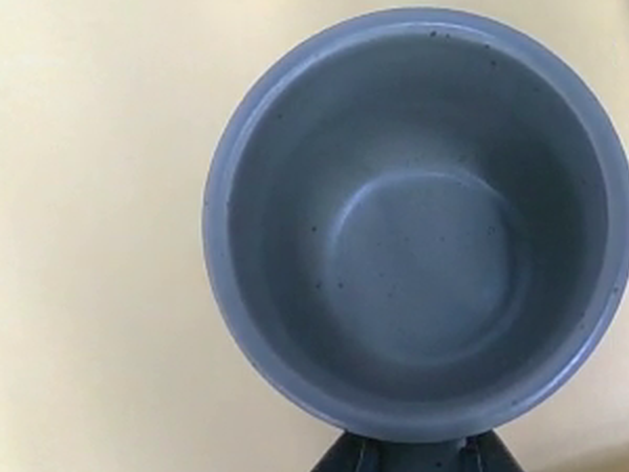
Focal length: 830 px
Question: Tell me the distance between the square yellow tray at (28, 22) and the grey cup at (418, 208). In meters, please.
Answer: 0.133

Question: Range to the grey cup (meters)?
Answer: 0.155

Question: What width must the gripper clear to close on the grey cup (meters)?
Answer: 0.067

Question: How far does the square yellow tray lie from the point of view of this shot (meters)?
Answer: 0.214

